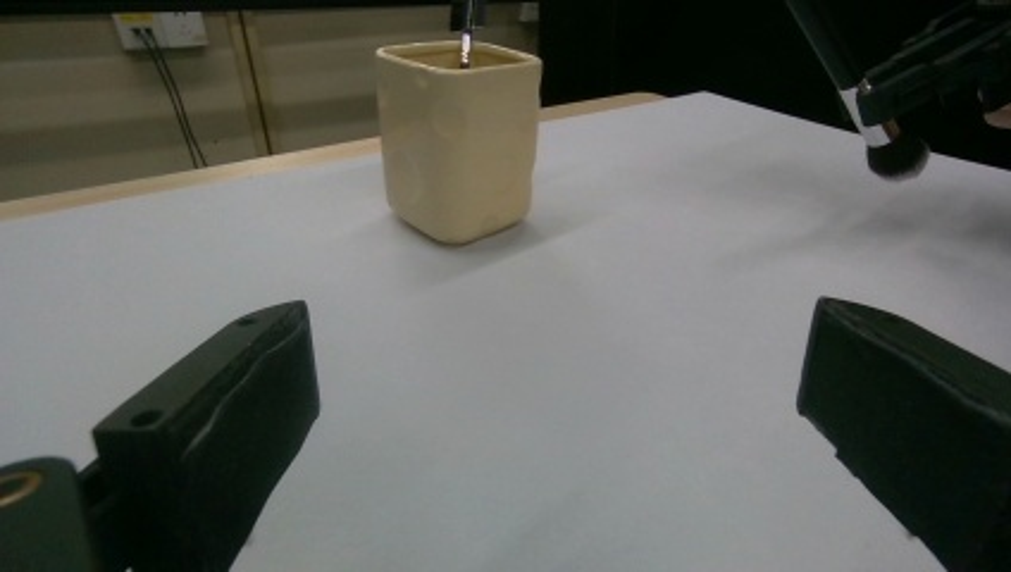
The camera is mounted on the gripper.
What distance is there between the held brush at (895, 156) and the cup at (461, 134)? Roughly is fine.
293 mm or so.
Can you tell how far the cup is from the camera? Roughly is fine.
287 mm from the camera.
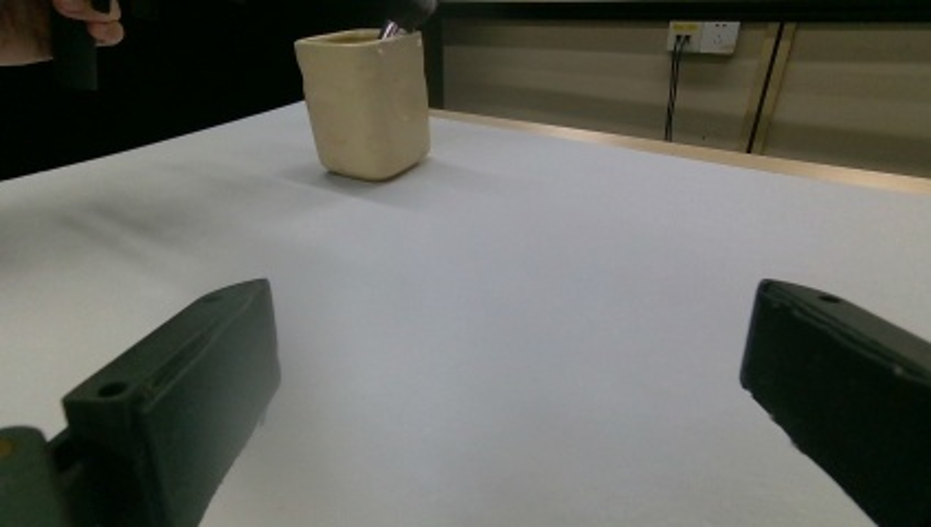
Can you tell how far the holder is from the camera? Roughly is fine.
361 mm from the camera.
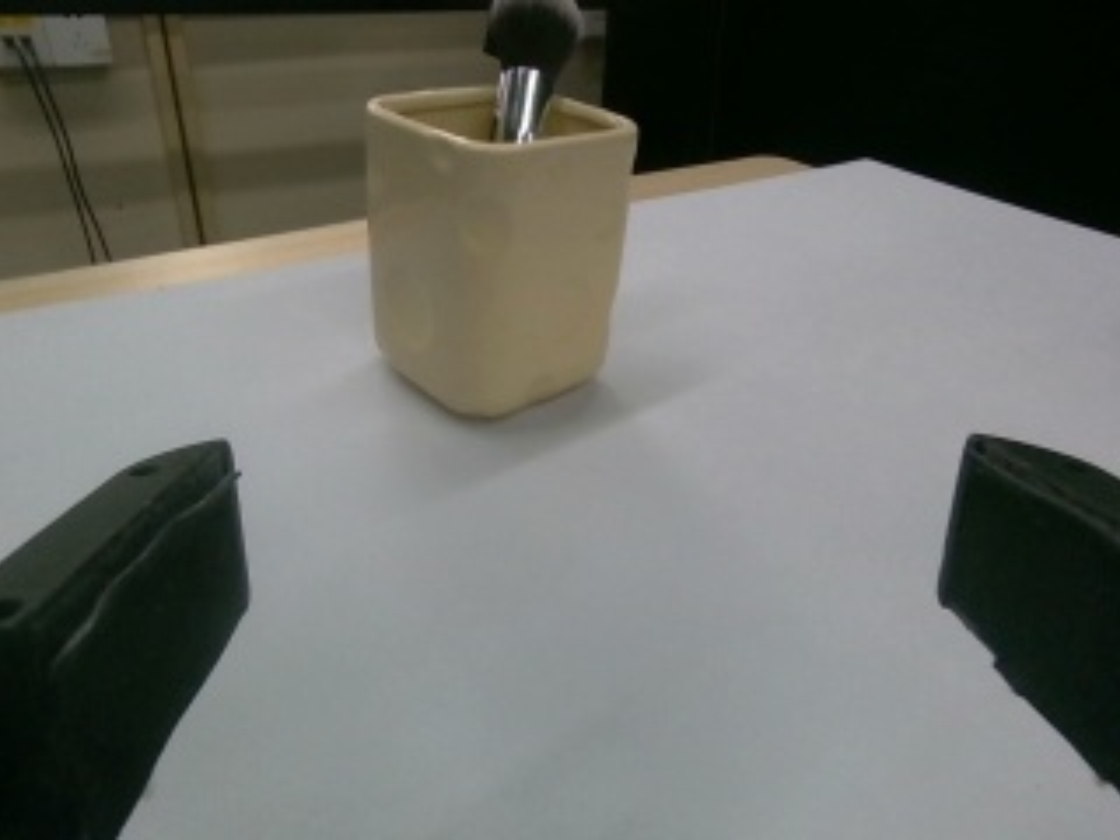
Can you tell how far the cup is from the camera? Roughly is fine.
255 mm from the camera.
